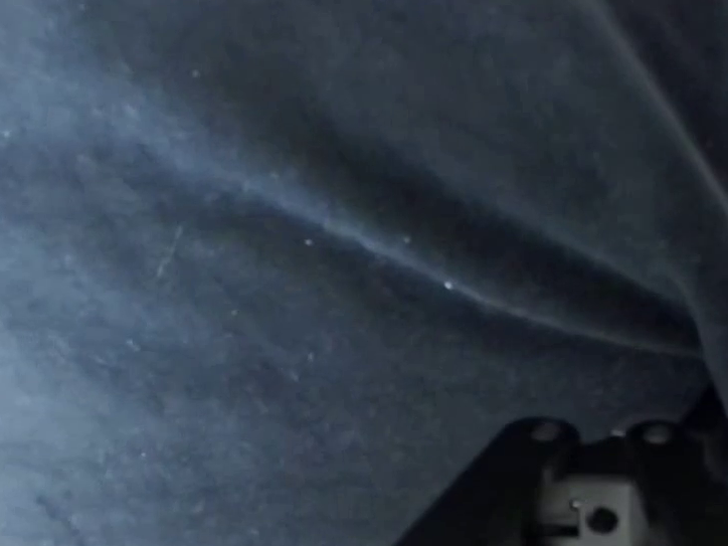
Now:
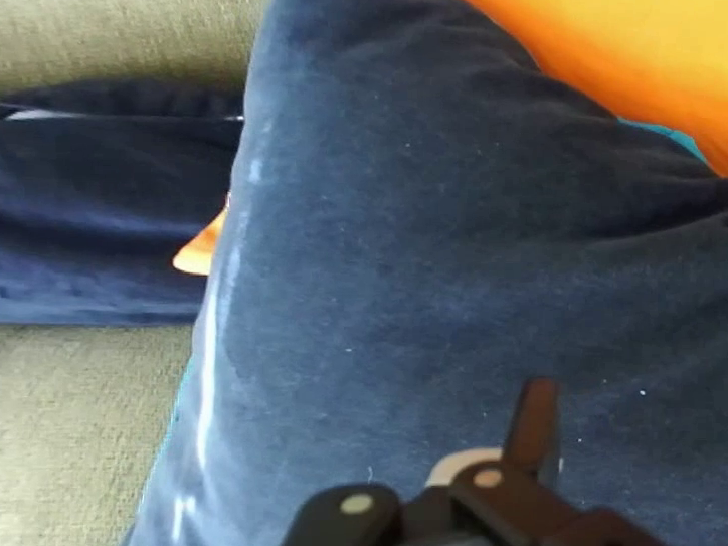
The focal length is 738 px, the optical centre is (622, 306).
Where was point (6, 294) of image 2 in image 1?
out of view
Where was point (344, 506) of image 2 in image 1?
on the gripper
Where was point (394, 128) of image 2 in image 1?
out of view
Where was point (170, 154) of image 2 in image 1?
out of view
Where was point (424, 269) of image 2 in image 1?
out of view
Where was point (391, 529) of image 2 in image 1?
on the gripper
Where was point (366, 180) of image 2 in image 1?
out of view
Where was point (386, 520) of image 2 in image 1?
on the gripper
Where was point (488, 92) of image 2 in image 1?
out of view
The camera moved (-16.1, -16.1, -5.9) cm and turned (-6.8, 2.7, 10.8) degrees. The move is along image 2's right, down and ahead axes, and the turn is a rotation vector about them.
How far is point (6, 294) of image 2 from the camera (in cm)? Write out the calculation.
Same point in image 1: out of view, so can't triangulate
Depth ≈ 51.5 cm
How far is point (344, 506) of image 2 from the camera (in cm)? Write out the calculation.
Same point in image 1: it moves with the camera, so can't triangulate
Depth ≈ 10.5 cm
